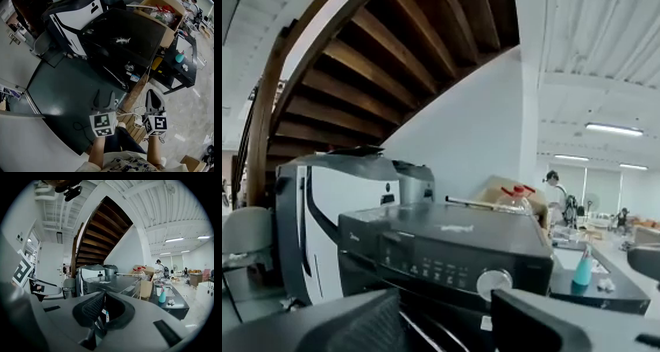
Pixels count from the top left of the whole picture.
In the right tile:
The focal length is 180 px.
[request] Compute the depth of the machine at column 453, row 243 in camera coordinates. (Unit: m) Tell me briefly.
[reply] 0.32 m or so.
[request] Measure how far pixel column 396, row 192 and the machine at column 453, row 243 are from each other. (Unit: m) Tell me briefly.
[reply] Roughly 0.78 m.
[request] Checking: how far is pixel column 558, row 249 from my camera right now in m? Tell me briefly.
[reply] About 1.07 m.
